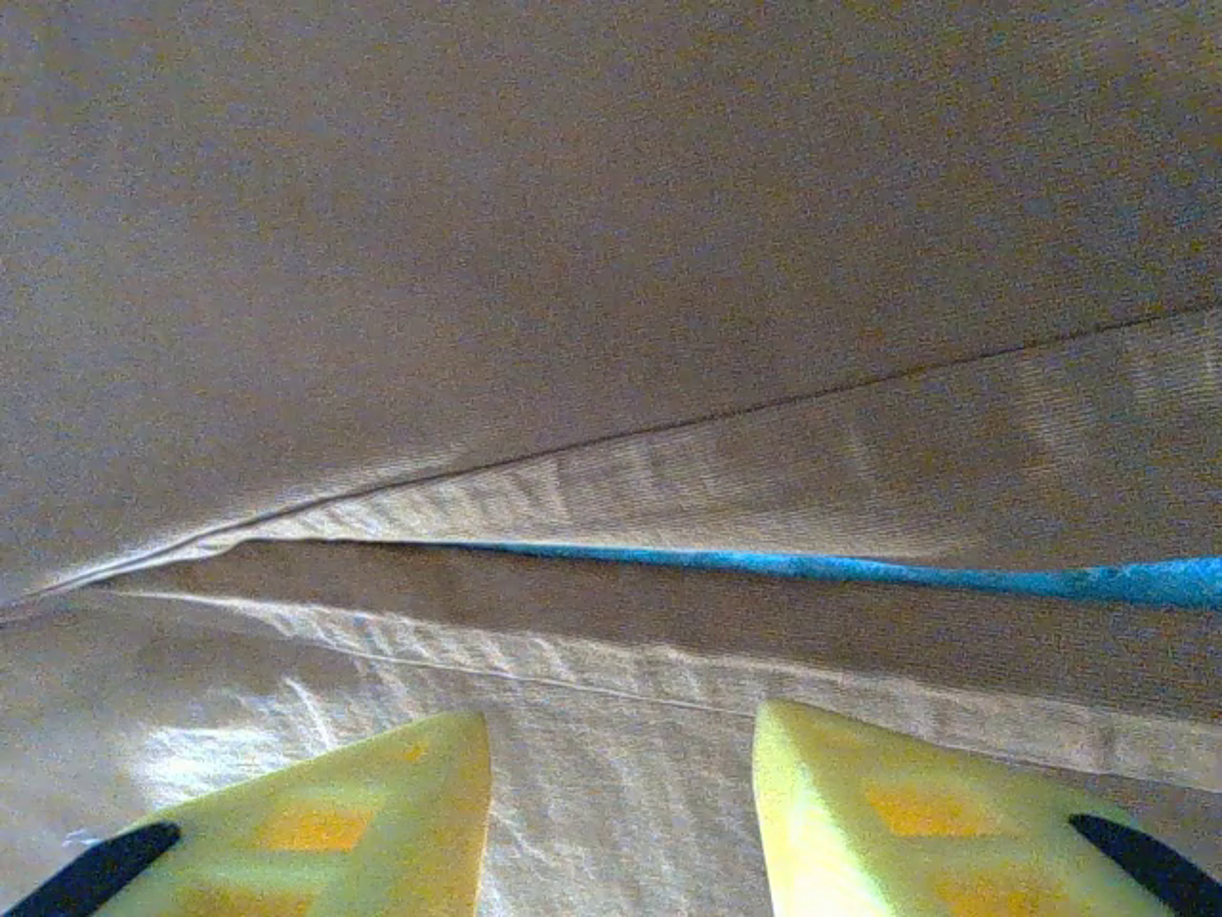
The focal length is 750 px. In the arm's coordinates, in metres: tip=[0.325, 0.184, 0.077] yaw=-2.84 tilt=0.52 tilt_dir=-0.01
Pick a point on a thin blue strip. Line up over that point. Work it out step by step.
Thin blue strip: pixel (860, 570)
Where the gripper would land: (769, 559)
Gap right in the picture: about 0.017 m
Gap up in the picture: about 0.000 m
Picture right, in the arm's axes = (cos(yaw), sin(yaw)) = (cos(-2.84), sin(-2.84)) = (-0.955, -0.297)
Picture up, in the arm's axes = (-sin(yaw), cos(yaw)) = (0.297, -0.955)
Move = gap right * picture right + gap up * picture up = 0.017 * (-0.955, -0.297) + 0.000 * (0.297, -0.955) = (-0.016, -0.005) m
Goal = tip + move = (0.325, 0.184) + (-0.016, -0.005) = (0.309, 0.179) m
Length of the move = sqrt((-0.016)^2 + (-0.005)^2) = 0.017 m
Lined up to begin with (within 0.02 m)? 0.017 < 0.02, so yes
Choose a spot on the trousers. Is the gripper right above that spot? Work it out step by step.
Trousers: pixel (573, 230)
Where the gripper would land: (769, 559)
Gap right in the picture: about -0.040 m
Gap up in the picture: about 0.062 m
Picture right, in the arm's axes = (cos(yaw), sin(yaw)) = (cos(-2.84), sin(-2.84)) = (-0.955, -0.297)
Picture up, in the arm's axes = (-sin(yaw), cos(yaw)) = (0.297, -0.955)
Move = gap right * picture right + gap up * picture up = -0.040 * (-0.955, -0.297) + 0.062 * (0.297, -0.955) = (0.057, -0.047) m
Goal = tip + move = (0.325, 0.184) + (0.057, -0.047) = (0.382, 0.137) m
Length of the move = sqrt(0.057^2 + (-0.047)^2) = 0.074 m
Lined up (within 0.02 m)? 0.074 >= 0.02, so no
